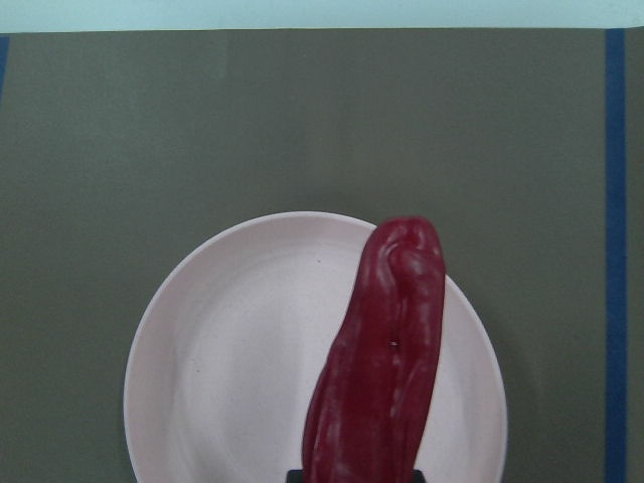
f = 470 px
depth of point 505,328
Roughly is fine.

Measured from the camera, point 505,328 is 25 centimetres away.

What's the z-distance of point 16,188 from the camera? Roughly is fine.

The distance between the camera and point 16,188 comes out to 32 centimetres.

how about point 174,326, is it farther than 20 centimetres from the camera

Yes.

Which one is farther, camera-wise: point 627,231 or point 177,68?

Checking point 627,231 against point 177,68, the farther from the camera turns out to be point 177,68.

